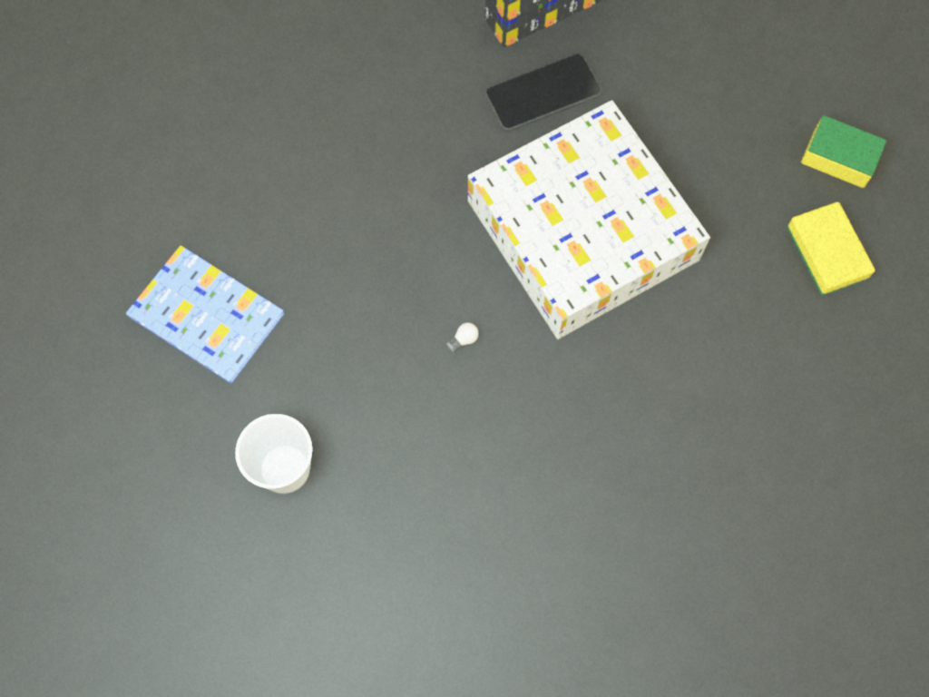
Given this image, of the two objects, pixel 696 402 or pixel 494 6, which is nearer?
pixel 696 402

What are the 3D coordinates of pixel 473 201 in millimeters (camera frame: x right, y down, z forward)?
(12, -201, 1606)

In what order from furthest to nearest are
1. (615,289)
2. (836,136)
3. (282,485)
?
(836,136)
(615,289)
(282,485)

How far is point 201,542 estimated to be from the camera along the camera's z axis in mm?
1474

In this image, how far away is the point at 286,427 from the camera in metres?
1.459

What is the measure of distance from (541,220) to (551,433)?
0.913 feet

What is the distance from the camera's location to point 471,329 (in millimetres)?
1541

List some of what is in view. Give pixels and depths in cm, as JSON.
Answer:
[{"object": "book", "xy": [205, 314], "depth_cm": 156.4}, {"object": "box", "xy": [586, 218], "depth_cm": 153.9}]

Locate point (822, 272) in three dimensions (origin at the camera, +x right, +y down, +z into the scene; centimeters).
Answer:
(47.7, -10.1, 156.7)

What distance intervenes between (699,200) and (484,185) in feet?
1.018

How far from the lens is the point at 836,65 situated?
170.6 centimetres

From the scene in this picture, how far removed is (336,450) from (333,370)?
108mm

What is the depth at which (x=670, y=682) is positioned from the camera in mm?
1420

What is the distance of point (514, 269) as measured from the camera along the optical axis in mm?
1584

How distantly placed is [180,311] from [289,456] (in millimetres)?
249

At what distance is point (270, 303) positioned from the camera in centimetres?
156.9

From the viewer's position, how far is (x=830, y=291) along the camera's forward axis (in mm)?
1583

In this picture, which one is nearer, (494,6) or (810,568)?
(810,568)
